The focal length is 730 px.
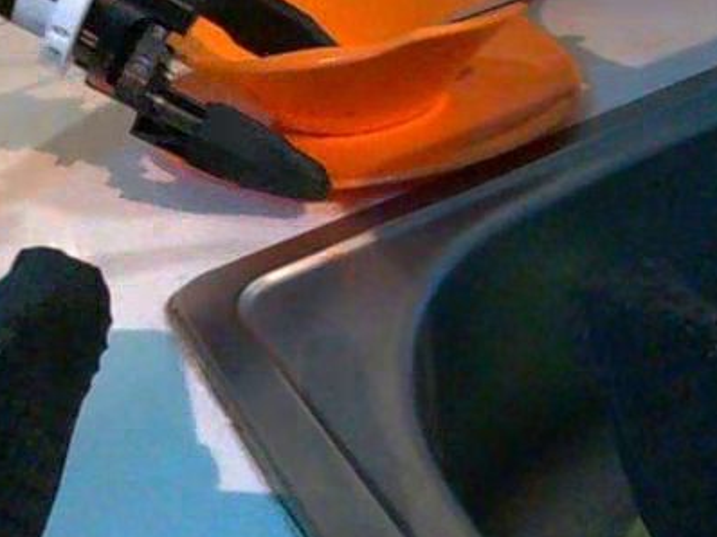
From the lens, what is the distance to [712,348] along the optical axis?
80 millimetres

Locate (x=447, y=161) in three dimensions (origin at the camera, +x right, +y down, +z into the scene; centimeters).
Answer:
(3.6, -4.4, 30.1)

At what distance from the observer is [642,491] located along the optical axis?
0.092 meters

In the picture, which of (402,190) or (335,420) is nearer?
(335,420)

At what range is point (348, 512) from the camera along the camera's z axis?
0.608 ft

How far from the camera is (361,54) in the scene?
0.294m

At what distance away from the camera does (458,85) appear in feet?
1.259

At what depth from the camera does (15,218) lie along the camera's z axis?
0.359 meters

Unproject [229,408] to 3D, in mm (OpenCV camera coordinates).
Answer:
(-40, 42, 221)

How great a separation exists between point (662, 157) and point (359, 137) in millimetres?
137

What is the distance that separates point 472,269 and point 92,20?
0.571 ft

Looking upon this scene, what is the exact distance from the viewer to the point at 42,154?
1.403 feet

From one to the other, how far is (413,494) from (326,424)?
0.035 meters

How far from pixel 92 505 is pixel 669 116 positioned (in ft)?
0.965

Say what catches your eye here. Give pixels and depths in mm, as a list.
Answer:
- orange plate (478, 110): 358 mm

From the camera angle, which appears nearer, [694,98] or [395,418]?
[395,418]

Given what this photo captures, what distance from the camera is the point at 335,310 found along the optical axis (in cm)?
25.6
